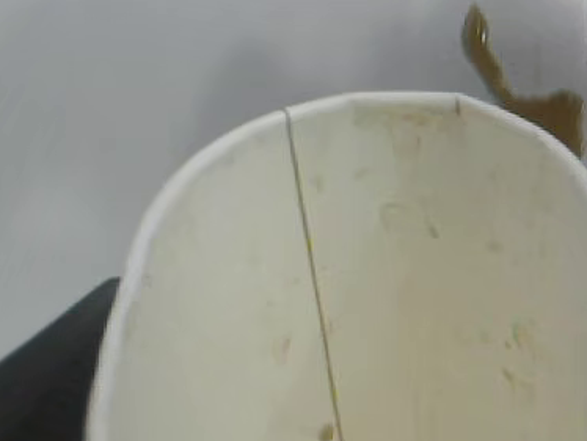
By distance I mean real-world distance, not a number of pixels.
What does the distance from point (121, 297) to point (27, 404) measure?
2.7 centimetres

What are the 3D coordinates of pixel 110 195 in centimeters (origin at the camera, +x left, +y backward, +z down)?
(7.1, -32.8, -1.0)

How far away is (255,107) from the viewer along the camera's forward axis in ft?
1.065

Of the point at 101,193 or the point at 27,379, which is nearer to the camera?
the point at 27,379

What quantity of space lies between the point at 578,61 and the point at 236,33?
0.139m

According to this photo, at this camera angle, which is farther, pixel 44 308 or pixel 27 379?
pixel 44 308

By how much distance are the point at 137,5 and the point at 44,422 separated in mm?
274

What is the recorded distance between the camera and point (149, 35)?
1.100ft

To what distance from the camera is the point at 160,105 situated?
0.330 m

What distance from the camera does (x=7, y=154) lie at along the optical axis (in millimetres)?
336

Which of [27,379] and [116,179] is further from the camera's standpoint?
[116,179]

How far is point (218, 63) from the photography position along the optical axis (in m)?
0.330

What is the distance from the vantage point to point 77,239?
327mm

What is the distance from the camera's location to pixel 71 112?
0.335 meters

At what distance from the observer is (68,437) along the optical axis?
0.097 meters

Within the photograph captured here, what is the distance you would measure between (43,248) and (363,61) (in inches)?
5.68

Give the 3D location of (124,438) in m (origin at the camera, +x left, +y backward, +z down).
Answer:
(0.022, -0.113, 0.028)

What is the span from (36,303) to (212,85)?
0.107 meters

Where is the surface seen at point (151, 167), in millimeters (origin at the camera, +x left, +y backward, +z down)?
(56, -327, -21)

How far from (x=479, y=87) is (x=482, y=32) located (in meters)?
0.023

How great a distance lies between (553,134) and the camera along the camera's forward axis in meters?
0.305
